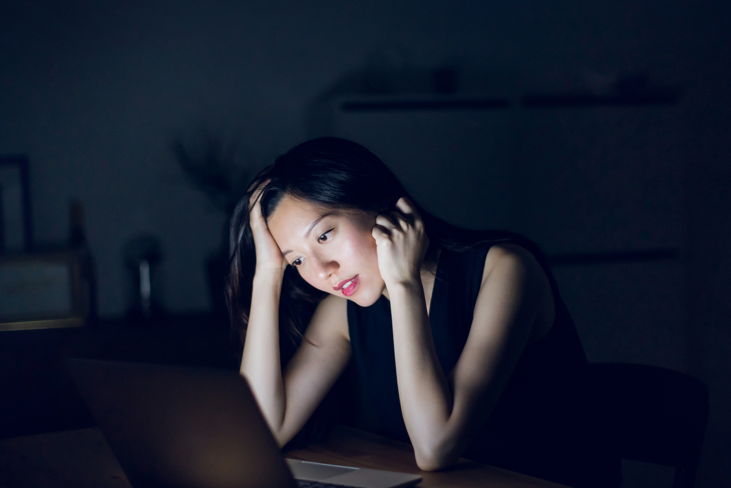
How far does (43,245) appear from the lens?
2.90 metres

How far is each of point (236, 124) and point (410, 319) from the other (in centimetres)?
188

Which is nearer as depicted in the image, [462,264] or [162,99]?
[462,264]

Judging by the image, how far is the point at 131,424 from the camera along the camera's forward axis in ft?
3.72

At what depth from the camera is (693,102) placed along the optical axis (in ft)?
11.4

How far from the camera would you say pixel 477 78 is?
3487 mm

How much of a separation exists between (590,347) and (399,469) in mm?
2122

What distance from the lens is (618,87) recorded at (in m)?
3.33

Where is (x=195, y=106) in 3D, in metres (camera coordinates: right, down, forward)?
(-0.64, -0.52, 3.06)

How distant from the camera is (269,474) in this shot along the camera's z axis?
3.29 ft

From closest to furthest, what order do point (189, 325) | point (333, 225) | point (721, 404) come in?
point (333, 225) → point (189, 325) → point (721, 404)

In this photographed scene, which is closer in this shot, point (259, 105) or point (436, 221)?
point (436, 221)

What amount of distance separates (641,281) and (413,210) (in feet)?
6.83

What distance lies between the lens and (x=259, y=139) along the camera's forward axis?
3.12 m

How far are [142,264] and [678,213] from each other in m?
2.17

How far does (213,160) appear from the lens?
3023mm

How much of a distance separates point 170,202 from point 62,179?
15.1 inches

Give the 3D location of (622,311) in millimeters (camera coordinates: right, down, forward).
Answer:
(1071, 281, 3298)

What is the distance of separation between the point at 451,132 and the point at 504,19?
73cm

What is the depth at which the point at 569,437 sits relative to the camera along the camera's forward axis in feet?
5.36

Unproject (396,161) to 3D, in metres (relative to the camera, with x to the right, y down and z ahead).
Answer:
(0.12, -0.31, 3.06)

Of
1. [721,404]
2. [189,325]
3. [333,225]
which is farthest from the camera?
[721,404]

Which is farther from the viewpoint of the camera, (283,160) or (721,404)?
(721,404)
